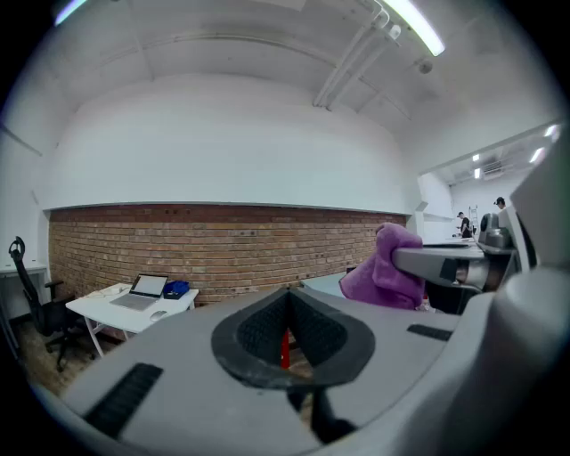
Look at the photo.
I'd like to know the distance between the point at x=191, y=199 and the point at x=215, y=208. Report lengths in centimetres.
20.7
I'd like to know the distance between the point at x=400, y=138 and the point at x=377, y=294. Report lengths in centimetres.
352.1
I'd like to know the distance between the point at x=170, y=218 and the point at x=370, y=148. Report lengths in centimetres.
248.1
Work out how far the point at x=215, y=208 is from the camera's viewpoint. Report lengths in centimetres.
101.0
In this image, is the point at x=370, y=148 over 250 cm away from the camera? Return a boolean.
False
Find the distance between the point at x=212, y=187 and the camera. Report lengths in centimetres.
89.0
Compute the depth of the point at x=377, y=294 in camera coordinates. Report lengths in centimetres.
15.0
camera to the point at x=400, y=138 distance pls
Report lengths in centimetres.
202.4
